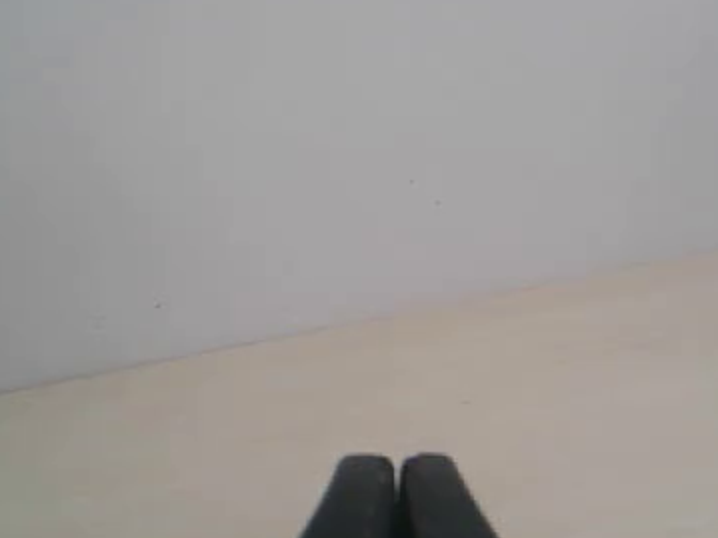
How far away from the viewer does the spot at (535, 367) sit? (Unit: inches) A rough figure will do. 26 in
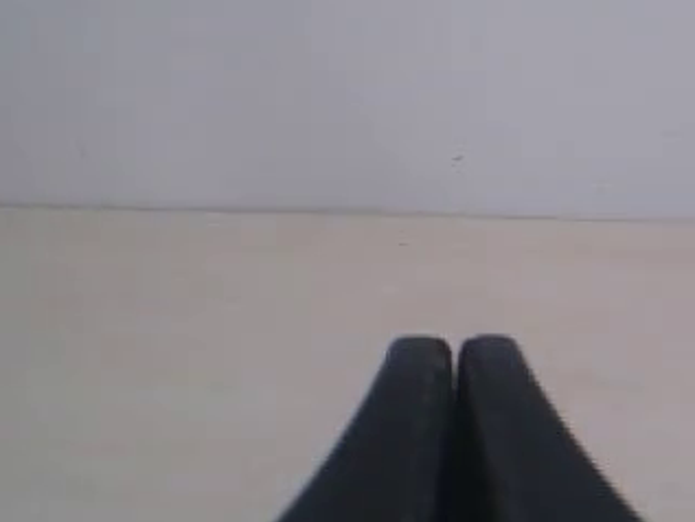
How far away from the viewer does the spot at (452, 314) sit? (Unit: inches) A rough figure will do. 27 in
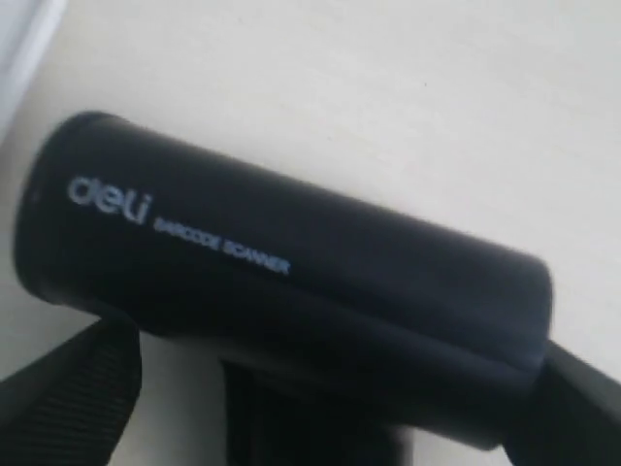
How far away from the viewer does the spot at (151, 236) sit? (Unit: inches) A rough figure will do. 4 in
